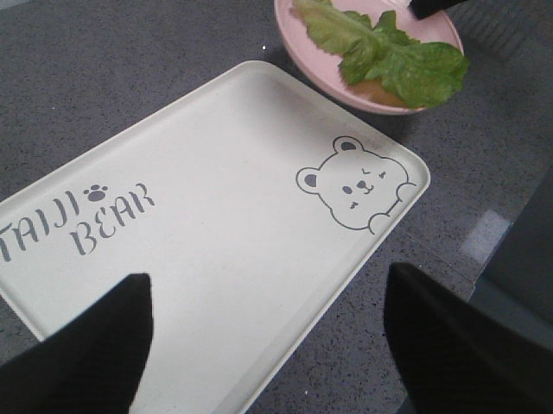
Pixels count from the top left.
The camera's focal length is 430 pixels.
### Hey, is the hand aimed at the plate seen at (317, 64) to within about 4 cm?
No.

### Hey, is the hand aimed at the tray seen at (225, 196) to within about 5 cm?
No.

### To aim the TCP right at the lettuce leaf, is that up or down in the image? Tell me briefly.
Should be up.

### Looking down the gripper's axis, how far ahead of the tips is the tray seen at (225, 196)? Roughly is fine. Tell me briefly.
28 cm along the approach axis.

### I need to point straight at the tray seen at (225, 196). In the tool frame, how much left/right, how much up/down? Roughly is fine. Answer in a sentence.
The sideways and vertical offset from the gripper's axis to the tray seen at (225, 196) is 4 cm to the left and 9 cm down.

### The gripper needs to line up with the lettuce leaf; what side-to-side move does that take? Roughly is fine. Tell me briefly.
Roughly 16 cm to the right for the lettuce leaf.

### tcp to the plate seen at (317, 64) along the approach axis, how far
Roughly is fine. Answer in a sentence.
It's 36 cm.

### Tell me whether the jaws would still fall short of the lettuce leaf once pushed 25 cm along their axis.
Yes.

